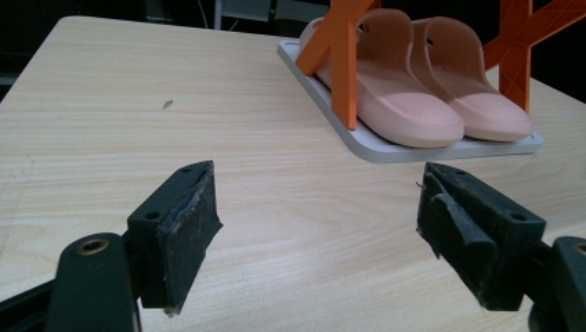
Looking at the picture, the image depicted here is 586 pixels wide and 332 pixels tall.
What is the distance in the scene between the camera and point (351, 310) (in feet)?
0.481

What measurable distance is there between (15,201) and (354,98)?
235 millimetres

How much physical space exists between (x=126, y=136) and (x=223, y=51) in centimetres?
20.4

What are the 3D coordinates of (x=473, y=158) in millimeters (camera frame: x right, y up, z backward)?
(175, 8, -290)

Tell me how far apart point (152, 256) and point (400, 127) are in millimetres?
222

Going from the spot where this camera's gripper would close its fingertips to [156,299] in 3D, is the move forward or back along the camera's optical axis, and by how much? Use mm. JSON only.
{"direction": "back", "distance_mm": 43}

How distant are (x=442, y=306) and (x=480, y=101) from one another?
0.212m

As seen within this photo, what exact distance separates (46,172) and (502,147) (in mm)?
377

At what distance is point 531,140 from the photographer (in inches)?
12.57

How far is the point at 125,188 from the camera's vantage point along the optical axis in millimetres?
177

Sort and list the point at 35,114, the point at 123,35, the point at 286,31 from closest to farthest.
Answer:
1. the point at 35,114
2. the point at 123,35
3. the point at 286,31

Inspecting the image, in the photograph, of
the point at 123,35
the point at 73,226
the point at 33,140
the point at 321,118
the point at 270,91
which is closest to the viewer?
the point at 73,226

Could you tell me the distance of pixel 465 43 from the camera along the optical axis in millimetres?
333

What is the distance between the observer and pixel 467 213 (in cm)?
8.0

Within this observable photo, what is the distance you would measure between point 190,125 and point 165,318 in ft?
0.510

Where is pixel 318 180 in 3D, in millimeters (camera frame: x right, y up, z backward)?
(18, -10, -218)

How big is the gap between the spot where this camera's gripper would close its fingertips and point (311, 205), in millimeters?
85

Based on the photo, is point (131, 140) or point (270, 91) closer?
point (131, 140)

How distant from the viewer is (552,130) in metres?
0.393

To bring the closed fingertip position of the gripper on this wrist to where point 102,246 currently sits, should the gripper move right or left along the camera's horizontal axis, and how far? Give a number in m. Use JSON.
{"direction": "left", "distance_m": 0.050}

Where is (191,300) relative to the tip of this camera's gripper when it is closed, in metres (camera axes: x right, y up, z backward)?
(-0.056, -0.053, -0.021)

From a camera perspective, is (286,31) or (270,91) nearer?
(270,91)

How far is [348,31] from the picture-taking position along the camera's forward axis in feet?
0.826

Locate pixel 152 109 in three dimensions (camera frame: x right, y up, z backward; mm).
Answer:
(-115, 46, -246)

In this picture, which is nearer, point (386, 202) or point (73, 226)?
point (73, 226)

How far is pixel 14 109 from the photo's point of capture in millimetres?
213

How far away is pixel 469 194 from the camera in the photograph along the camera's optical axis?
0.080 metres
